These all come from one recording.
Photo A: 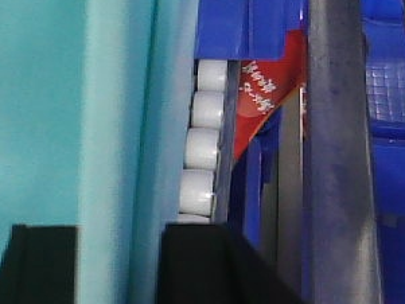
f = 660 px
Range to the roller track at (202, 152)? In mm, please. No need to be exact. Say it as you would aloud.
five hundred seventeen millimetres
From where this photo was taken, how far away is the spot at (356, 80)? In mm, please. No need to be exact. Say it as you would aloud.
five hundred four millimetres
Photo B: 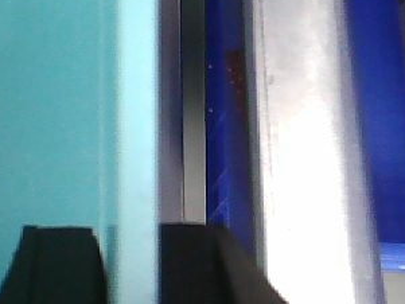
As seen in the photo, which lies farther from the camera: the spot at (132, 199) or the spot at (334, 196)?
the spot at (334, 196)
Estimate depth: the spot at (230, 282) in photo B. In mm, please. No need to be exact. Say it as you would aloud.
ninety-six millimetres
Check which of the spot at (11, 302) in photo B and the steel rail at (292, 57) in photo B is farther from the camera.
the steel rail at (292, 57) in photo B
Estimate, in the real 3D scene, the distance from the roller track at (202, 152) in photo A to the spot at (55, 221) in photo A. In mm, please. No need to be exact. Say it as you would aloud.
three hundred six millimetres
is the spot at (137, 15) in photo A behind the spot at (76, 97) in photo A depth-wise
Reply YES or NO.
NO
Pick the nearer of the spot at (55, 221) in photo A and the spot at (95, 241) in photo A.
the spot at (95, 241) in photo A
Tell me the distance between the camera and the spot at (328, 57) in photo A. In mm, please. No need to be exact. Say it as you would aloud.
five hundred ten millimetres
